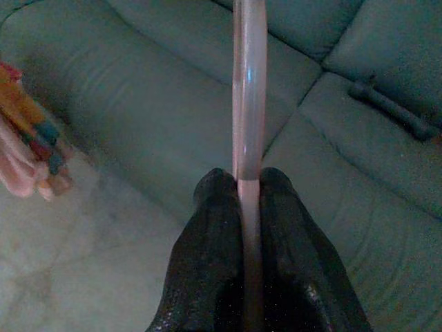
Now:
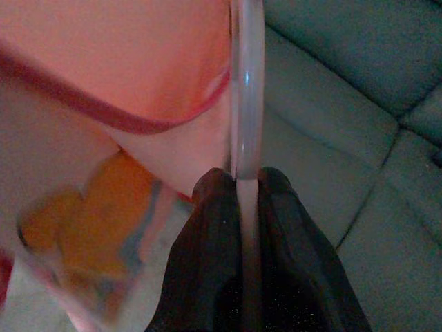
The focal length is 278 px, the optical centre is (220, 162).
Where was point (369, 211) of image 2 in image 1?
[283, 140]
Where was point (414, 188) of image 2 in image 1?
[328, 118]
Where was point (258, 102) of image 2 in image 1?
moved
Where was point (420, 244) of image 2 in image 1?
[331, 161]
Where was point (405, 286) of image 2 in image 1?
[315, 196]
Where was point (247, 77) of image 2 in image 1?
moved
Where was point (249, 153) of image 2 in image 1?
moved
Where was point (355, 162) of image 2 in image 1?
[272, 102]
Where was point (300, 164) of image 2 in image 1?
[216, 107]
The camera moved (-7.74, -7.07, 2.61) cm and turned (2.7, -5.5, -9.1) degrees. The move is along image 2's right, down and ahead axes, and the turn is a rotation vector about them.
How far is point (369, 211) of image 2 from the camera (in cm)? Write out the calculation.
In image 1: (283, 140)
Lens distortion: small
With the camera's turn undone = (283, 140) rotated by (-2.7, 5.5, 9.1) degrees = (313, 165)
Disparity in x = 313 - 369 = -56 px
Pixels from centre = 313 - 220 = 93 px
Depth = (focal length * move right - pixels from centre * move ahead) / disparity = (278 * (-7.74) - 93 * 2.61) / (-56) = (-2151.72 - 242.73) / (-56) = -2394.45 / (-56) = 42.8 cm
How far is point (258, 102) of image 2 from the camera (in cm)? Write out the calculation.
In image 1: it moved, so can't triangulate
Depth by eye: about 8.0 cm
